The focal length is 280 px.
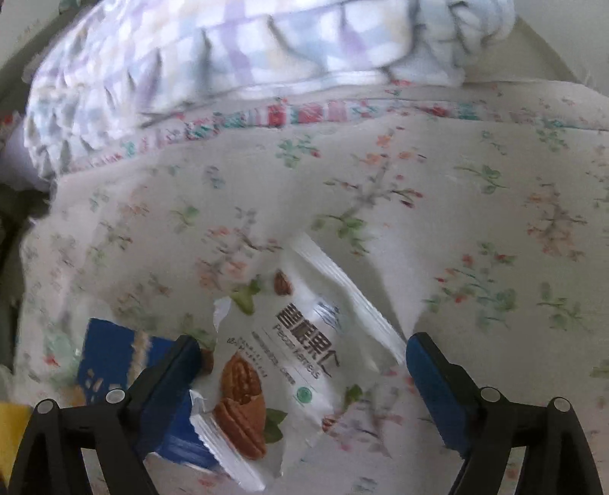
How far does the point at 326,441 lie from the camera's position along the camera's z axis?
0.366ft

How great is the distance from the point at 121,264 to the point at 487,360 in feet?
0.793

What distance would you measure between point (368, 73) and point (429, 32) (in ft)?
0.185

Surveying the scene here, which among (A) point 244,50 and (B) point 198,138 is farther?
(B) point 198,138

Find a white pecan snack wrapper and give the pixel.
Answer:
[288, 364]

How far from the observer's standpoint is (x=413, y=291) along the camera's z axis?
13.1 centimetres

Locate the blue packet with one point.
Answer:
(113,357)

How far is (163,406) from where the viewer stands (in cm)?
6.2

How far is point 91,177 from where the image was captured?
24.0 centimetres

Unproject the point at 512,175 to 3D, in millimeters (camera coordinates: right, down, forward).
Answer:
(134, -54, 144)

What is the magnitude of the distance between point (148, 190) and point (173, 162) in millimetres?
32

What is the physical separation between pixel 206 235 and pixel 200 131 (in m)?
0.109

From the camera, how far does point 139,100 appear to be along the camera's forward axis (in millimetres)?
175

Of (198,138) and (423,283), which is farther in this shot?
(198,138)

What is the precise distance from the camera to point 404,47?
13.4 cm

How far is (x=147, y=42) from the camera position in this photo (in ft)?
0.503

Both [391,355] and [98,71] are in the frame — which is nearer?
[391,355]

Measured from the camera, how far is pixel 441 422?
6.2cm

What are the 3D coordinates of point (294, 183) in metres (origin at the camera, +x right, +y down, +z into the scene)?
(-0.008, -0.047, 0.176)
